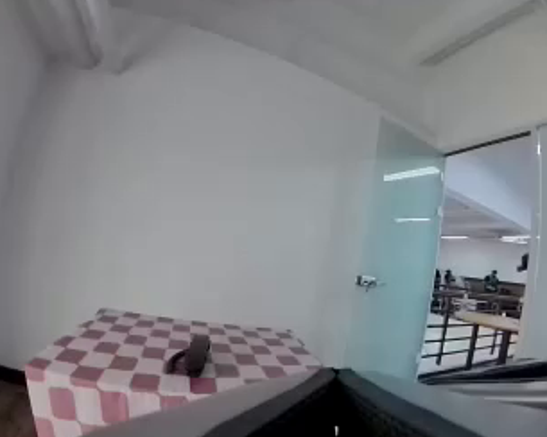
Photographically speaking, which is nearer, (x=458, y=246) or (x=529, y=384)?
(x=529, y=384)

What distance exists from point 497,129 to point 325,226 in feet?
5.516

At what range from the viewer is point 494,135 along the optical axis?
1.746 m

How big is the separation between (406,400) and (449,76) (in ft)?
10.638

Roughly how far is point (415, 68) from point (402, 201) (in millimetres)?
1681

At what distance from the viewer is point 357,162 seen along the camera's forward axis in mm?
2021

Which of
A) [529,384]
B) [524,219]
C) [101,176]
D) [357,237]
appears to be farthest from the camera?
[524,219]

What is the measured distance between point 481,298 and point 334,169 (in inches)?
90.00

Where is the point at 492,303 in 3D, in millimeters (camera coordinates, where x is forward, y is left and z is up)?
(2460, -2568, -1014)

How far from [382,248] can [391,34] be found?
233.8 cm

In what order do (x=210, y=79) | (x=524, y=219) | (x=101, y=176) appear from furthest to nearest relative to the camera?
(x=524, y=219) → (x=210, y=79) → (x=101, y=176)

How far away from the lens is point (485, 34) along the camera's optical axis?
1.844 m

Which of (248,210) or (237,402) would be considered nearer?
(237,402)

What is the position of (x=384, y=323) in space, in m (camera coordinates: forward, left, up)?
(1.916, -0.858, -0.837)

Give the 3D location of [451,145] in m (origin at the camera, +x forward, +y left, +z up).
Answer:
(2.182, -1.651, 0.728)

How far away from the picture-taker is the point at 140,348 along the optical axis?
29.15 inches

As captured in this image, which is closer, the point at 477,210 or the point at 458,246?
the point at 477,210

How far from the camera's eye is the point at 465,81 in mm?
2087

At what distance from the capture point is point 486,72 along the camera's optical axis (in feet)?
6.056

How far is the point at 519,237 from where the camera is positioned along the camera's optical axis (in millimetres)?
2899

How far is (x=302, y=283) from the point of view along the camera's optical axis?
72.45 inches

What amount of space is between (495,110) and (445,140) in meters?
0.573

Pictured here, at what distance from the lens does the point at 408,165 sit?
2.112 metres
